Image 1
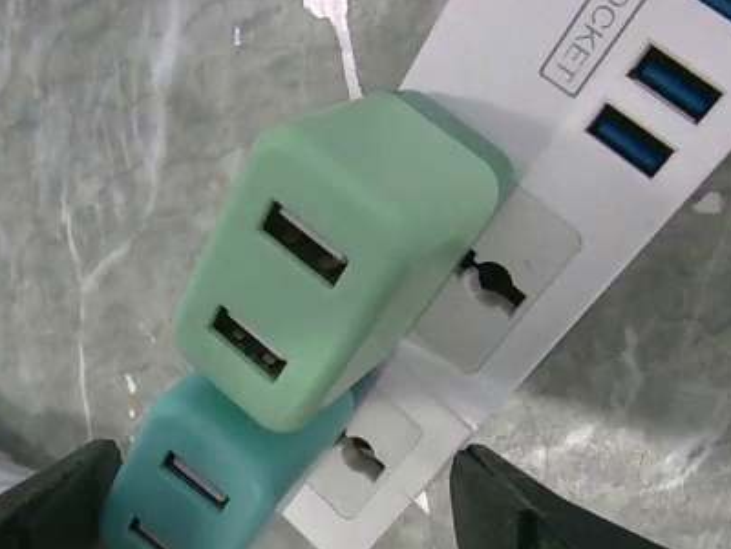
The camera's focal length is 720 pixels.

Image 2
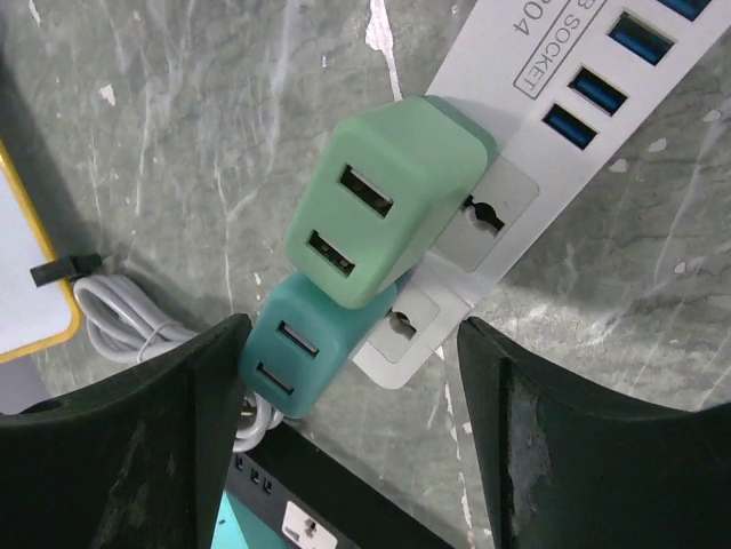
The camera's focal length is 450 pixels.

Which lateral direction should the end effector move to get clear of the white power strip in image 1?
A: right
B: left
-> B
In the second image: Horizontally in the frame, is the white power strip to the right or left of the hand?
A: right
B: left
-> A
